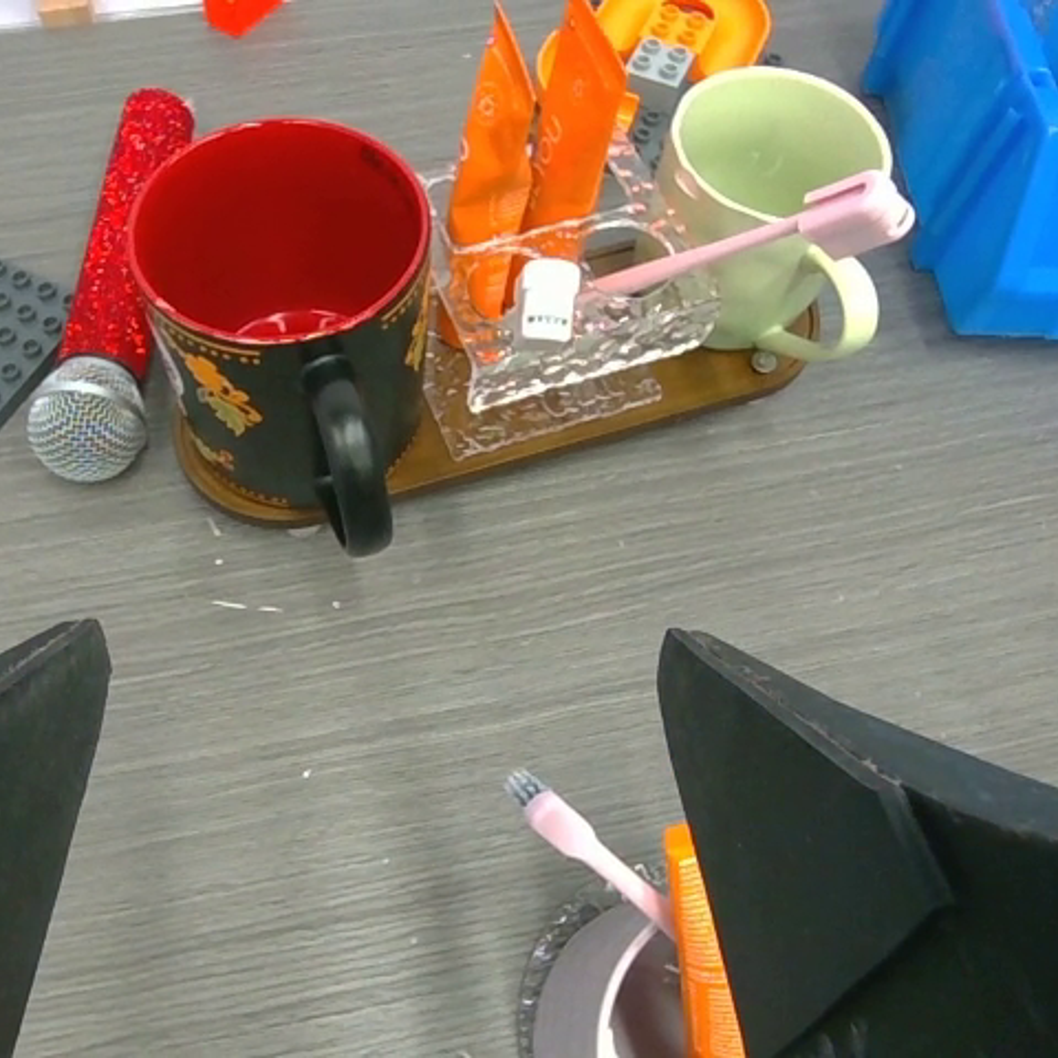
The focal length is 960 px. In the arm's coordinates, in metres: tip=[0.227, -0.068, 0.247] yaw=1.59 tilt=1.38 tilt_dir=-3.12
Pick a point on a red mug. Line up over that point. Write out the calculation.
Red mug: at (283, 210)
Where the gripper would land: (384, 891)
Offset right in the picture ≈ -0.039 m
Offset up in the picture ≈ 0.236 m
Picture right, in the arm's axes = (cos(yaw), sin(yaw)) = (cos(1.59), sin(1.59)) = (-0.019, 1.000)
Picture up, in the arm's axes = (-sin(yaw), cos(yaw)) = (-1.000, -0.019)
Move = offset right * picture right + offset up * picture up = -0.039 * (-0.019, 1.000) + 0.236 * (-1.000, -0.019) = (-0.235, -0.043) m
Target = tip + move = (0.227, -0.068) + (-0.235, -0.043) = (-0.008, -0.111) m
Length of the move = sqrt((-0.235)^2 + (-0.043)^2) = 0.239 m
Already lined up (within 0.02 m)? 0.239 >= 0.02, so no
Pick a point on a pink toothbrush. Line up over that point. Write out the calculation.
Pink toothbrush: at (556, 821)
Where the gripper would land: (384, 891)
Offset right in the picture ≈ 0.042 m
Offset up in the picture ≈ -0.007 m (as if seen from straight overhead; perspective puts the point's pixel above the landing spot)
Picture right, in the arm's axes = (cos(yaw), sin(yaw)) = (cos(1.59), sin(1.59)) = (-0.019, 1.000)
Picture up, in the arm's axes = (-sin(yaw), cos(yaw)) = (-1.000, -0.019)
Move = offset right * picture right + offset up * picture up = 0.042 * (-0.019, 1.000) + (-0.007) * (-1.000, -0.019) = (0.006, 0.042) m
Target = tip + move = (0.227, -0.068) + (0.006, 0.042) = (0.233, -0.026) m
Length of the move = sqrt(0.006^2 + 0.042^2) = 0.042 m
Already lined up (within 0.02 m)? 0.042 >= 0.02, so no
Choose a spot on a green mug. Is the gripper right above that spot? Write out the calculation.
Green mug: at (776, 133)
Where the gripper would land: (384, 891)
Offset right in the picture ≈ 0.171 m
Offset up in the picture ≈ 0.295 m
Picture right, in the arm's axes = (cos(yaw), sin(yaw)) = (cos(1.59), sin(1.59)) = (-0.019, 1.000)
Picture up, in the arm's axes = (-sin(yaw), cos(yaw)) = (-1.000, -0.019)
Move = offset right * picture right + offset up * picture up = 0.171 * (-0.019, 1.000) + 0.295 * (-1.000, -0.019) = (-0.298, 0.165) m
Target = tip + move = (0.227, -0.068) + (-0.298, 0.165) = (-0.071, 0.097) m
Length of the move = sqrt((-0.298)^2 + 0.165^2) = 0.341 m
Lined up (within 0.02 m)? 0.341 >= 0.02, so no
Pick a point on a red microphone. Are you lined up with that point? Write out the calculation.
Red microphone: at (89, 430)
Where the gripper would land: (384, 891)
Offset right in the picture ≈ -0.125 m
Offset up in the picture ≈ 0.177 m
Picture right, in the arm's axes = (cos(yaw), sin(yaw)) = (cos(1.59), sin(1.59)) = (-0.019, 1.000)
Picture up, in the arm's axes = (-sin(yaw), cos(yaw)) = (-1.000, -0.019)
Move = offset right * picture right + offset up * picture up = -0.125 * (-0.019, 1.000) + 0.177 * (-1.000, -0.019) = (-0.175, -0.128) m
Target = tip + move = (0.227, -0.068) + (-0.175, -0.128) = (0.052, -0.196) m
Length of the move = sqrt((-0.175)^2 + (-0.128)^2) = 0.217 m
Lined up (within 0.02 m)? 0.217 >= 0.02, so no
